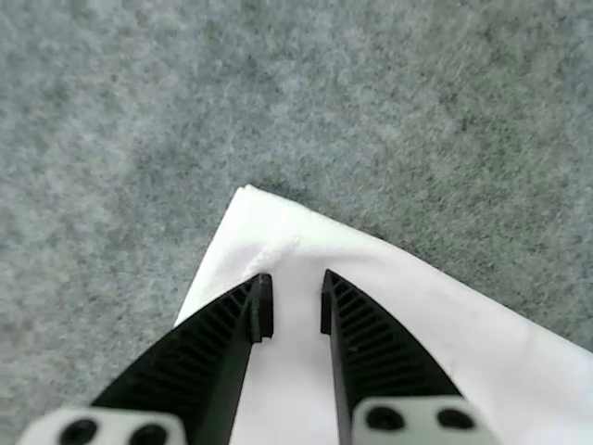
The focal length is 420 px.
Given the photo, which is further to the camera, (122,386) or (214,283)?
(214,283)

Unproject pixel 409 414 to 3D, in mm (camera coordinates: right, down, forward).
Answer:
(21, 33, 71)

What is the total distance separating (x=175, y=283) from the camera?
120mm

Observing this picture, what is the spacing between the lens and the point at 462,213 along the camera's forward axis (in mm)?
125

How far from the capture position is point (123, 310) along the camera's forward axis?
0.393ft

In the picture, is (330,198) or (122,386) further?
(330,198)

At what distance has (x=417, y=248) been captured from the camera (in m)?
0.13

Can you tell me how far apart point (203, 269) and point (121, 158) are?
37mm

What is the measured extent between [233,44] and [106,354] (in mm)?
93

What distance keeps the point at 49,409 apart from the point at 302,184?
0.10 meters

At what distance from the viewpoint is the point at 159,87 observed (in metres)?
0.11

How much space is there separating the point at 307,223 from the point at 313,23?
54mm

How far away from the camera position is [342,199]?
121mm

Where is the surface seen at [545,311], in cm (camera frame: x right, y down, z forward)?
(8.1, 3.0, 13.2)

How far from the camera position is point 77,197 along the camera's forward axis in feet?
0.37

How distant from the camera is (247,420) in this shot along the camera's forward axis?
13.0cm

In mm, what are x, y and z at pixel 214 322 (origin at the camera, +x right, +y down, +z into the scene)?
(-17, 26, 103)

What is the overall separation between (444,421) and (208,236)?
0.07 meters

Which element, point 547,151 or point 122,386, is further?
point 547,151

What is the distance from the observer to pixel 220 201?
11.7 cm

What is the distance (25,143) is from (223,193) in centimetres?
5.2
